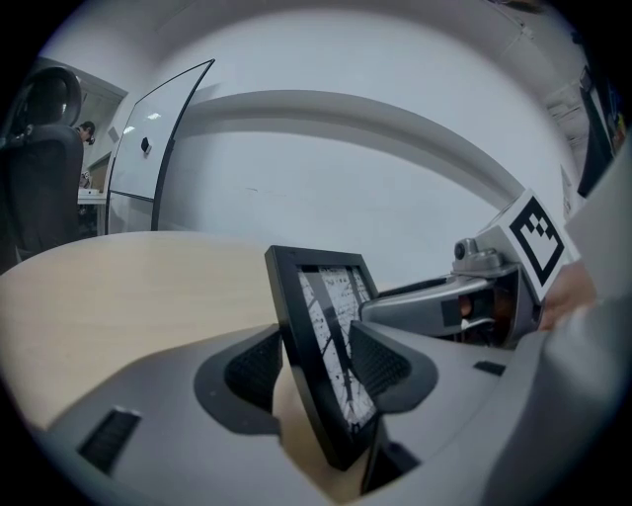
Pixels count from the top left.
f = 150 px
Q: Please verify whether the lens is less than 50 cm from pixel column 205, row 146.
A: no
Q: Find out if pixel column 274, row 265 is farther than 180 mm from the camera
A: no
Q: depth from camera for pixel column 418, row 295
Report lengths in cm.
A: approx. 9.3 cm
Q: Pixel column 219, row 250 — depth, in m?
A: approx. 0.445 m
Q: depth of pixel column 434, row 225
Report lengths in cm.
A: approx. 65.6 cm
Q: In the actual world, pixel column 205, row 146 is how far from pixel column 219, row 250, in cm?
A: approx. 89.8 cm
